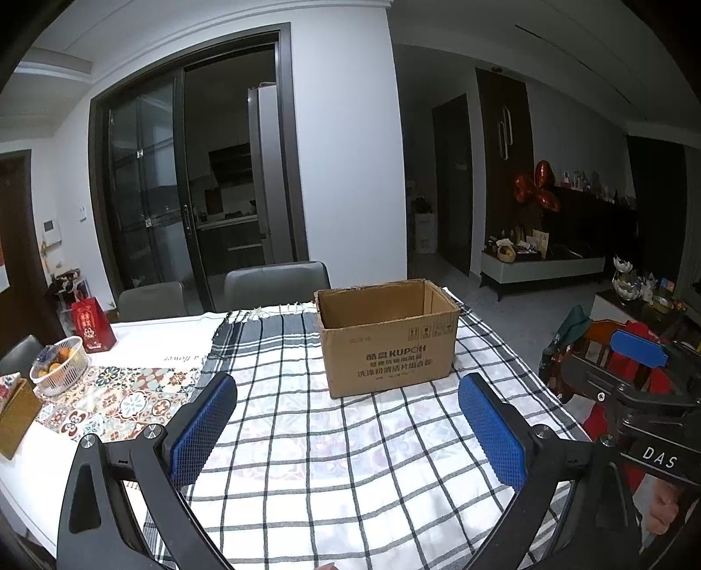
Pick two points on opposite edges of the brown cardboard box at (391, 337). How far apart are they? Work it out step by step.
Physical size ~ 20.1 cm
Edge pixels: (384, 284), (398, 387)
Size in pixels = sqrt((398 - 384)**2 + (387 - 284)**2) = 104 px
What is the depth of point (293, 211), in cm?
142.6
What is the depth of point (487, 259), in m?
2.312
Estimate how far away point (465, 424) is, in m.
0.368
